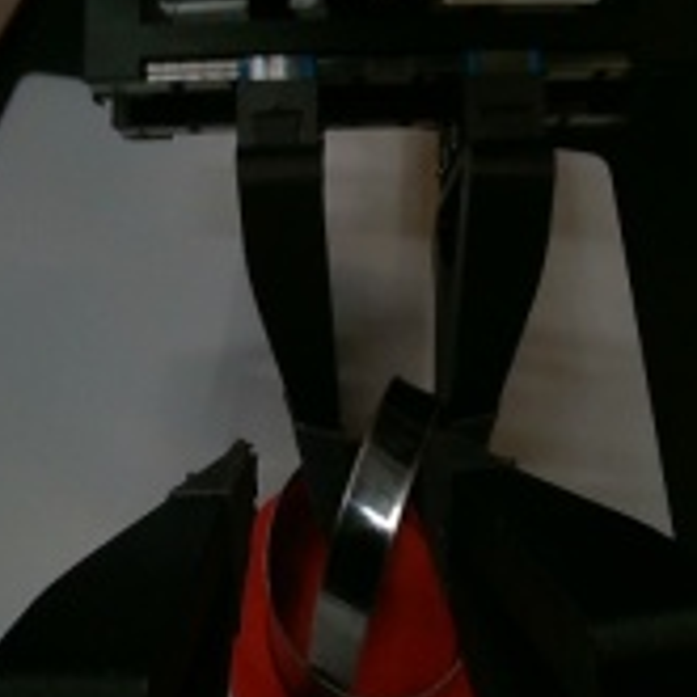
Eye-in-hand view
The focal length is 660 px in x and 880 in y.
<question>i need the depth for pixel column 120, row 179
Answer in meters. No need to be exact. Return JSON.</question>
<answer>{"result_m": 0.27}</answer>
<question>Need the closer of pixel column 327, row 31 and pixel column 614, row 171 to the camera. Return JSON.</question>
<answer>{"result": "pixel column 327, row 31"}</answer>
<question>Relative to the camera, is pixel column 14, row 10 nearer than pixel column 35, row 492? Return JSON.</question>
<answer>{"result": false}</answer>
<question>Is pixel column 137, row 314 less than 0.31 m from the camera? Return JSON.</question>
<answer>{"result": true}</answer>
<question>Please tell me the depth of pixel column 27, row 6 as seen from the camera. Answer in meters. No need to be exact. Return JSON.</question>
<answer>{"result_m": 0.31}</answer>
